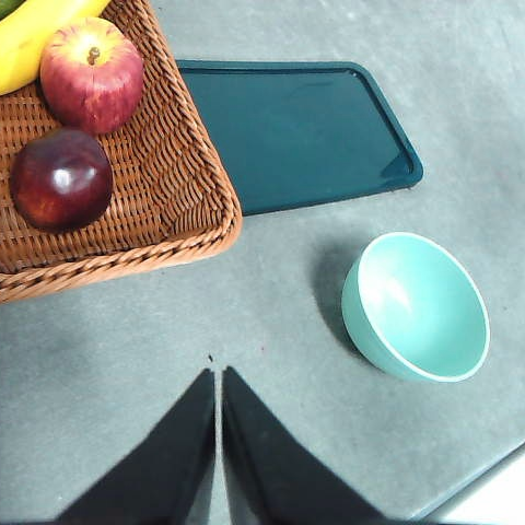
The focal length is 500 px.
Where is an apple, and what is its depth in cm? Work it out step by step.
Location: (91, 73)
Edge pixels: (45, 100), (138, 53)
Apparent size = sqrt((138 - 45)^2 + (100 - 53)^2) = 104 px
Actual size ≈ 7.1 cm
Distance = focal length * actual size / apparent size = 500 * 7.1 / 104 = 34.1 cm
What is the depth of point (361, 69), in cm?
56.9
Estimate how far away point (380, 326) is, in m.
0.425
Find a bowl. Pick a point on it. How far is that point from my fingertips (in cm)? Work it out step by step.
Where the fingertips would meet: pixel (223, 382), depth ≈ 12.3 cm
Bowl: pixel (413, 308), depth ≈ 44.3 cm
Forward = object depth - fingertip depth = 44.3 - 12.3 = 32.0 cm
Right of the fingertips ≈ 17.2 cm
Down from the fingertips ≈ 1.1 cm
Straight-line distance = sqrt(forward^2 + right^2 + down^2) = sqrt(32.0^2 + 17.2^2 + 1.1^2) = 36.3 cm
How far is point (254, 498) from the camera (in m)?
0.076
